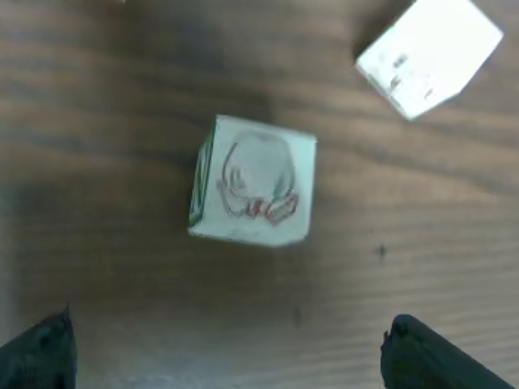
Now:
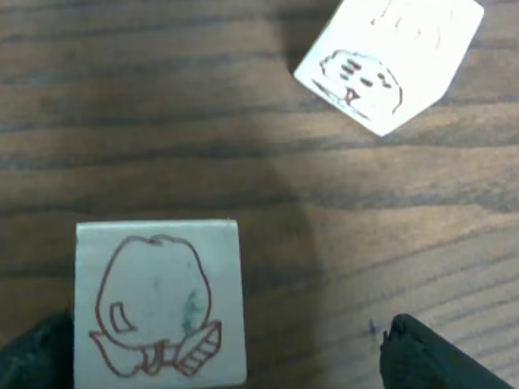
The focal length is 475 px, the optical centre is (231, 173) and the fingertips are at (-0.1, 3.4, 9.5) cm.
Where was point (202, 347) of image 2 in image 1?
[284, 207]
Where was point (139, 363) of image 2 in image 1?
[244, 207]
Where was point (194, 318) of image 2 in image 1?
[281, 189]
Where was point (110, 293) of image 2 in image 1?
[232, 162]
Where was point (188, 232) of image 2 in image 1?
[286, 136]
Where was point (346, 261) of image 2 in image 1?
[370, 198]
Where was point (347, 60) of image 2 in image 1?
[399, 55]
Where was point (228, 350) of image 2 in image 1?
[299, 213]
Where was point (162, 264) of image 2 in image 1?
[266, 151]
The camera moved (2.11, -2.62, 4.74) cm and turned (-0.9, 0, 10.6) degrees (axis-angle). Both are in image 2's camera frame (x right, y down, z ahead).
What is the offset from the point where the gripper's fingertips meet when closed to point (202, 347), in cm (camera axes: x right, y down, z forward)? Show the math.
Same point in image 1: (284, 207)
Lens distortion: small
Without the rotation = (284, 207) rotated by (0.9, 0, -10.6) degrees = (289, 189)
Shift in y = 189 - 347 = -158 px
Pixels from centre = 189 - 173 = 16 px
Depth = (focal length · move down - pixels from centre · move ahead) / shift = (475 · (-2.62) - 16 · 4.74) / (-158) = (-1244.5 - 75.84) / (-158) = -1320.34 / (-158) = 8.4 cm
Right of the camera = (x - centre x) · depth / focal length = (202 - 231) · 8.4 / 475 = -0.5 cm
Down from the camera = (y - centre y) · depth / focal length = (347 - 173) · 8.4 / 475 = 3.1 cm
Offset = (right, down, depth) - fingertips = (-0.5, 3.1, 8.4) - (-0.1, 3.4, 9.5) = (-0.4, -0.3, -1.1) cm
Between the fingers? yes
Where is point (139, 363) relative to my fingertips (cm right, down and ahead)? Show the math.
Same point in image 1: (244, 207)
Lens distortion: small
Without the rotation = (244, 207) rotated by (0.9, 0, -10.6) degrees = (249, 197)
Shift in y = 197 - 363 = -166 px
Pixels from centre = 197 - 173 = 24 px
Depth = (focal length · move down - pixels from centre · move ahead) / shift = (475 · (-2.62) - 24 · 4.74) / (-166) = (-1244.5 - 113.76) / (-166) = -1358.26 / (-166) = 8.2 cm
Right of the camera = (x - centre x) · depth / focal length = (139 - 231) · 8.2 / 475 = -1.6 cm
Down from the camera = (y - centre y) · depth / focal length = (363 - 173) · 8.2 / 475 = 3.3 cm
Offset = (right, down, depth) - fingertips = (-1.6, 3.3, 8.2) - (-0.1, 3.4, 9.5) = (-1.5, -0.1, -1.3) cm
Between the fingers? yes
